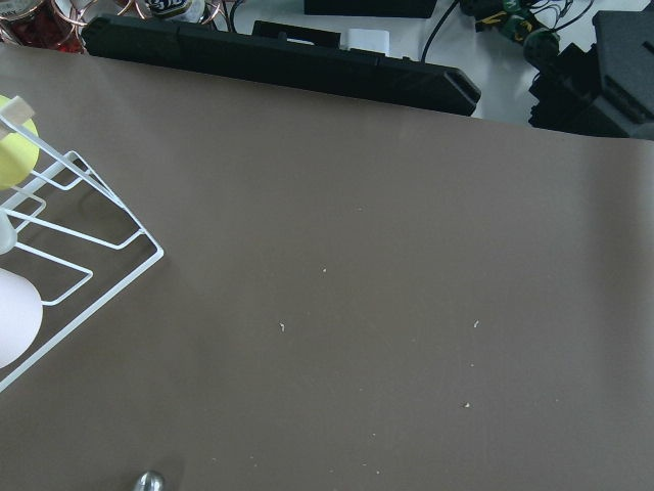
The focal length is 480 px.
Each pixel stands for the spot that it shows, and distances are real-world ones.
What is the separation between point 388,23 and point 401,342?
41.5 centimetres

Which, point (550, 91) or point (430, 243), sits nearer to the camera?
point (430, 243)

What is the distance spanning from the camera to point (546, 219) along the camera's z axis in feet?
1.50

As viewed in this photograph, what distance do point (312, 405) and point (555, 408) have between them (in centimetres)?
21.6

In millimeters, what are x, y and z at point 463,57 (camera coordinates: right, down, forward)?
(172, -241, 602)

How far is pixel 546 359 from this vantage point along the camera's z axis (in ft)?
1.41

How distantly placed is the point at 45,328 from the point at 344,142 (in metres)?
0.32

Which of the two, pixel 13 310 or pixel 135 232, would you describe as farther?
pixel 135 232

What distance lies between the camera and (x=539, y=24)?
1.884 ft

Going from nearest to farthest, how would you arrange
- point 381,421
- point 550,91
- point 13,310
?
1. point 13,310
2. point 381,421
3. point 550,91

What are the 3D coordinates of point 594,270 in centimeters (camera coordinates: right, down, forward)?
(25.1, 2.1, 44.8)

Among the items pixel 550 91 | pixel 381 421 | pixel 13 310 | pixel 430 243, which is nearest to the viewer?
pixel 13 310

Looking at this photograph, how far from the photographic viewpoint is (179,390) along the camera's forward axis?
0.41 meters

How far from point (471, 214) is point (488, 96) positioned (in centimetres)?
21.6

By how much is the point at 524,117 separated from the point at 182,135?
407 millimetres

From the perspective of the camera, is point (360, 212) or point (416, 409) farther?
point (360, 212)

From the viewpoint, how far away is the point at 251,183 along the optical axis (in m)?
0.45

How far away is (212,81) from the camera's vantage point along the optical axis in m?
0.47

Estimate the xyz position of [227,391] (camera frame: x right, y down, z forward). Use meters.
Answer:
(-0.087, 0.125, 0.414)

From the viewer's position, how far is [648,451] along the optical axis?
41.6 centimetres

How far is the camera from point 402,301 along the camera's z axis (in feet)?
1.43

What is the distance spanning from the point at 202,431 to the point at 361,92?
0.35 m

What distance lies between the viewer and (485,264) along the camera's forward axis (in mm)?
446
